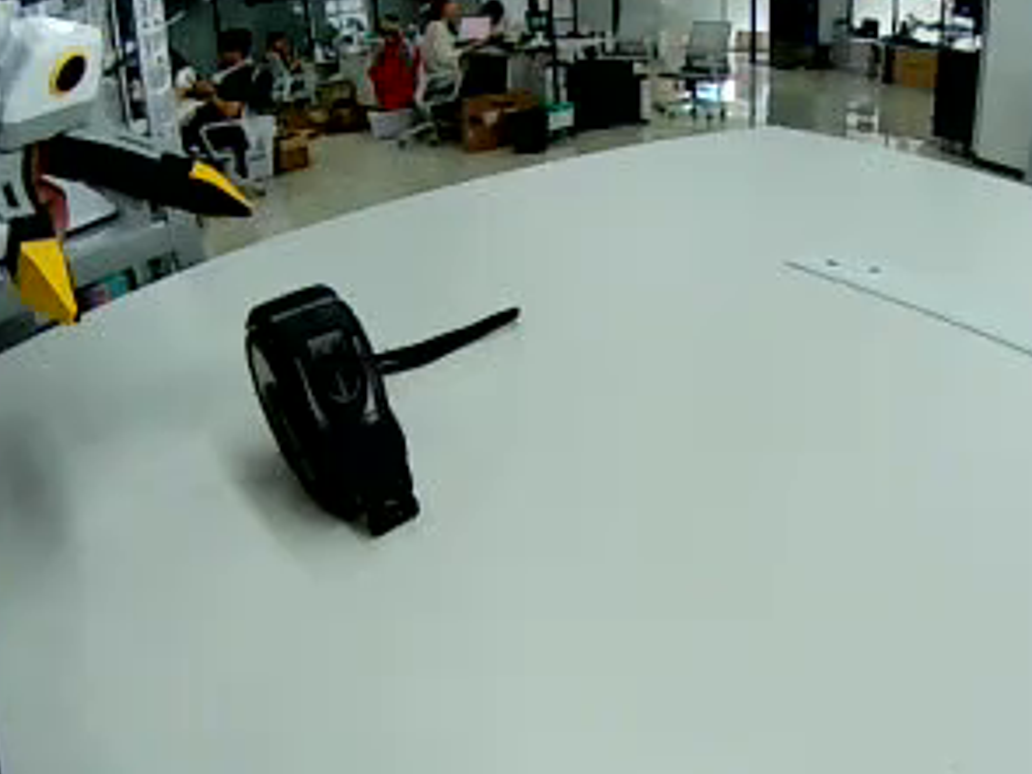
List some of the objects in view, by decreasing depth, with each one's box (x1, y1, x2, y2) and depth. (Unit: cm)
1. gray mesh chair: [672, 21, 735, 116]; 504.5 cm
2. cardboard box: [892, 49, 938, 91]; 493.9 cm
3. cardboard box: [462, 91, 539, 151]; 418.2 cm
4. black tape measure: [245, 284, 518, 536]; 27.8 cm

